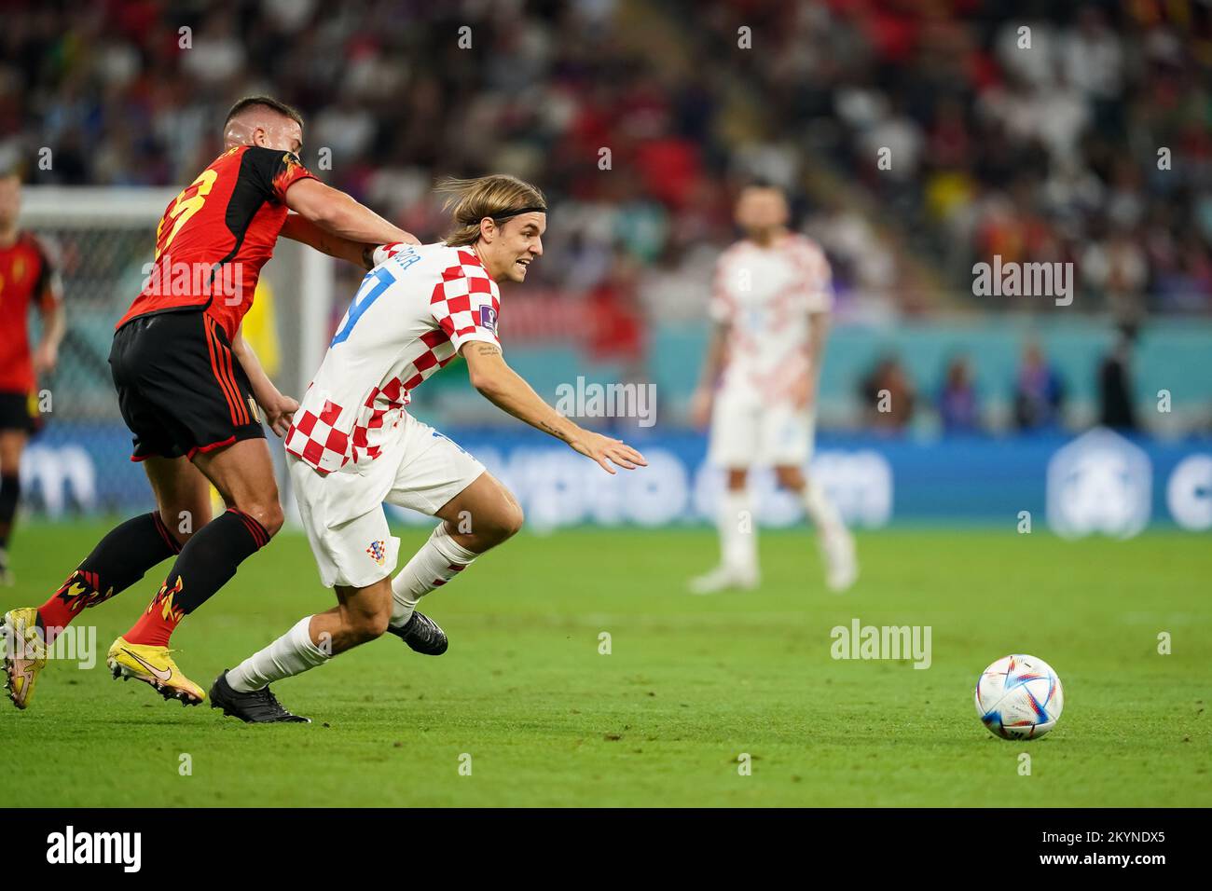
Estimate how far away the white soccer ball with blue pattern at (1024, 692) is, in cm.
599.2
